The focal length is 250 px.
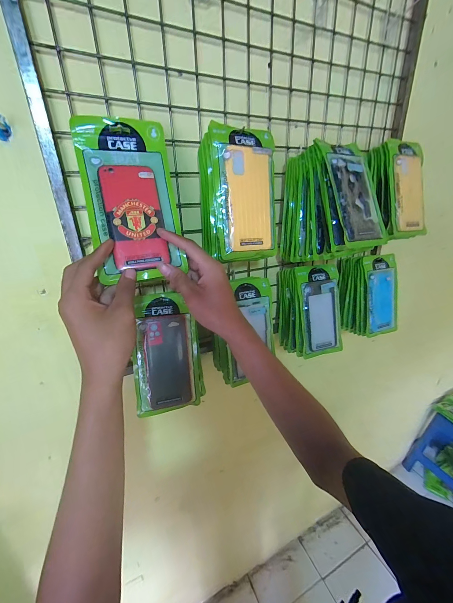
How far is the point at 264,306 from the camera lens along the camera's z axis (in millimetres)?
507

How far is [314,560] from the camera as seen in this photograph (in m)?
1.231

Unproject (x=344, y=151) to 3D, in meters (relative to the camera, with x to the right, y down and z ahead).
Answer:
(0.222, -0.284, 0.466)

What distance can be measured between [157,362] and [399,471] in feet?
6.797

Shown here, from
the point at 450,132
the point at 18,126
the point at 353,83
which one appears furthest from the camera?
the point at 450,132

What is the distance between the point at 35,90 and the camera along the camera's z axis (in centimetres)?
33.6

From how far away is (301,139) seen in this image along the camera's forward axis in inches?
21.66

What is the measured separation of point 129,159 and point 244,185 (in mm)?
175

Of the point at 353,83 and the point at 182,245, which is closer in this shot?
the point at 182,245

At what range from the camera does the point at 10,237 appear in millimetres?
402

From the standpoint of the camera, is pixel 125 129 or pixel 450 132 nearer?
pixel 125 129

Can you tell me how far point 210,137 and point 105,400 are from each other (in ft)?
1.296

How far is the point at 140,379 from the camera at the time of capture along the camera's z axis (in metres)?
0.429

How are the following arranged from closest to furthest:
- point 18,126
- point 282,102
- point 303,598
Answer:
point 18,126, point 282,102, point 303,598

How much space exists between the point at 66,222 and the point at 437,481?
2319 millimetres

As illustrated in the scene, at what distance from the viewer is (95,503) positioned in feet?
0.825

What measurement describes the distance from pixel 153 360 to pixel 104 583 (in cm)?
25.8

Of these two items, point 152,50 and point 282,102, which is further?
point 282,102

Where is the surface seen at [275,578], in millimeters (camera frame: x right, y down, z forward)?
(237, 1330, 1182)

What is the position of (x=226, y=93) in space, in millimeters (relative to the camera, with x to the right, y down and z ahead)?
(0, -383, 452)

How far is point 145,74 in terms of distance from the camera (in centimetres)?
39.5

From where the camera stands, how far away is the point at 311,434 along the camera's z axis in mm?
343

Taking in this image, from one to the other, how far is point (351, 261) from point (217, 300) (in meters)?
0.513
